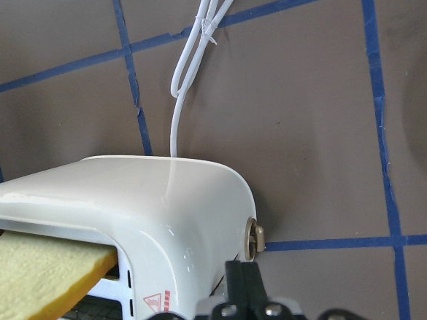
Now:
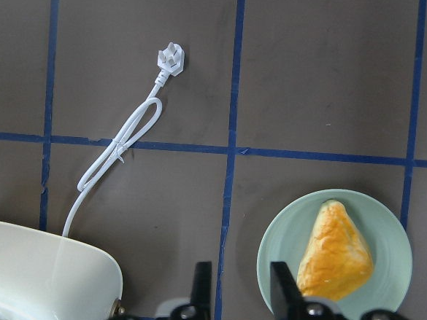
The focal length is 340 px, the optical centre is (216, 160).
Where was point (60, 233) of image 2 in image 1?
[169, 154]
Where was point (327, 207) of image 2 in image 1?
out of view
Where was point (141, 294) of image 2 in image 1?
[279, 213]
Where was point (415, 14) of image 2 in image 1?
out of view
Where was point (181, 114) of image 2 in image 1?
out of view
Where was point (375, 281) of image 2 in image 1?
out of view
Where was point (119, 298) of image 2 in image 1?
[253, 217]
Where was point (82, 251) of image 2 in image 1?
[195, 167]
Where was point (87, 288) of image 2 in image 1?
[206, 198]
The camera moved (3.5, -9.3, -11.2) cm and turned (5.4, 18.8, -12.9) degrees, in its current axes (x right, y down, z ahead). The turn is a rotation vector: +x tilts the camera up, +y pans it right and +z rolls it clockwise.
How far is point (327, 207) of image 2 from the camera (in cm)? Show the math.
In image 1: out of view, so can't triangulate
Estimated depth: about 42.8 cm
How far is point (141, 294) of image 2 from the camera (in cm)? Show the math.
In image 1: (279, 213)
Lens distortion: small
Corrected for the turn = (279, 213) rotated by (-5.4, -18.8, 12.9) degrees = (150, 247)
Disparity in y = 247 - 294 = -47 px
Pixels from centre = 247 - 160 = 87 px
Depth = (focal length * move down - pixels from centre * move ahead) / disparity = (340 * (-9.3) - 87 * (-11.2)) / (-47) = (-3162 - (-974.4)) / (-47) = -2187.6 / (-47) = 46.5 cm
